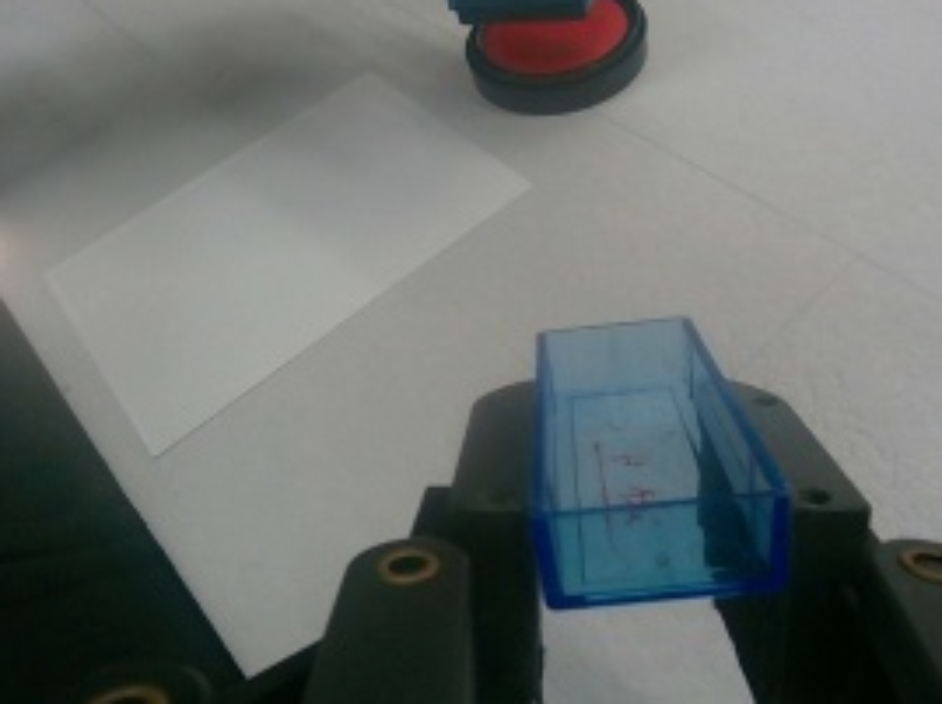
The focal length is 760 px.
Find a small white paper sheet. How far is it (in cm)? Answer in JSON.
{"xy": [229, 274], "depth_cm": 26.0}
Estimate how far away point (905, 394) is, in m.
0.196
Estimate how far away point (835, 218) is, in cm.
23.1
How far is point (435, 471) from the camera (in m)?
0.206
